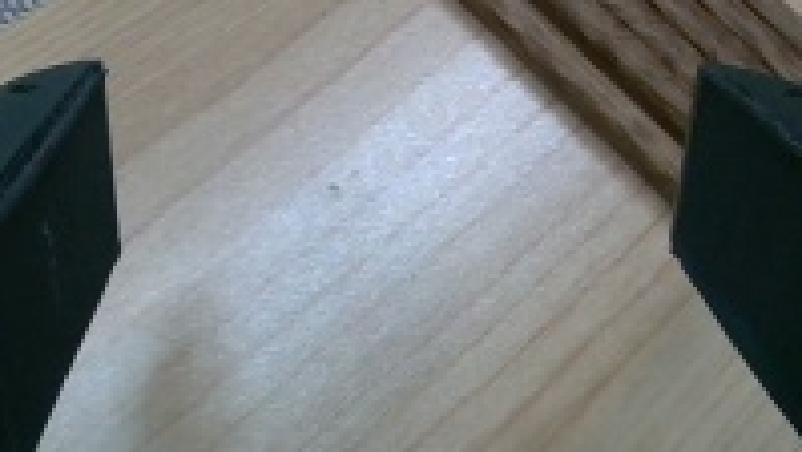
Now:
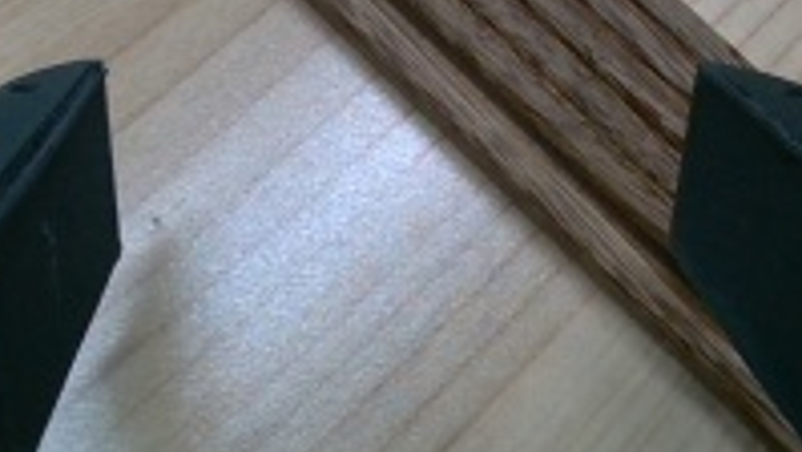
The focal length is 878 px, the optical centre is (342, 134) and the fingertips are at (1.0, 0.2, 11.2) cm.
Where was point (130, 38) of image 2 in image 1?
[301, 28]
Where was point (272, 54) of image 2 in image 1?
[428, 46]
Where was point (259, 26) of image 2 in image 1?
[417, 20]
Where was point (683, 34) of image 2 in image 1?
[798, 41]
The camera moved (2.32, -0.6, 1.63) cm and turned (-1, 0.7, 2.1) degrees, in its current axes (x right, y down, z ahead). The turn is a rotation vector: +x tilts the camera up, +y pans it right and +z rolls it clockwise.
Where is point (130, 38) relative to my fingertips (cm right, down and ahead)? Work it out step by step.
In image 1: (301, 28)
Lens distortion: small
Without the rotation = (301, 28) rotated by (1, -0.7, -2.1) degrees = (286, 14)
Shift in x = 286 - 130 = 156 px
Pixels from centre = 286 - 342 = -56 px
Depth = (focal length × move right - pixels from centre × move ahead) / shift = (878 × 2.32 - (-56) × 1.63) / 156 = (2036.96 - (-91.28)) / 156 = 2128.24 / 156 = 13.6 cm
Right of the camera = (x - centre x) × depth / focal length = (130 - 342) × 13.6 / 878 = -3.3 cm
Down from the camera = (y - centre y) × depth / focal length = (38 - 134) × 13.6 / 878 = -1.5 cm
Offset = (right, down, depth) - fingertips = (-3.3, -1.5, 13.6) - (1.0, 0.2, 11.2) = (-4.3, -1.7, 2.4) cm
Between the fingers? no
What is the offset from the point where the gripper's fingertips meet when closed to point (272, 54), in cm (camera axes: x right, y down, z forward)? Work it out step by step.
In image 1: (428, 46)
Lens distortion: small
Without the rotation = (428, 46) rotated by (1, -0.7, -2.1) degrees = (414, 28)
Shift in x = 414 - 272 = 142 px
Pixels from centre = 414 - 342 = 72 px
Depth = (focal length × move right - pixels from centre × move ahead) / shift = (878 × 2.32 - 72 × 1.63) / 142 = (2036.96 - 117.36) / 142 = 1919.6 / 142 = 13.5 cm
Right of the camera = (x - centre x) × depth / focal length = (272 - 342) × 13.5 / 878 = -1.1 cm
Down from the camera = (y - centre y) × depth / focal length = (54 - 134) × 13.5 / 878 = -1.2 cm
Offset = (right, down, depth) - fingertips = (-1.1, -1.2, 13.5) - (1.0, 0.2, 11.2) = (-2.1, -1.4, 2.3) cm
Between the fingers? no
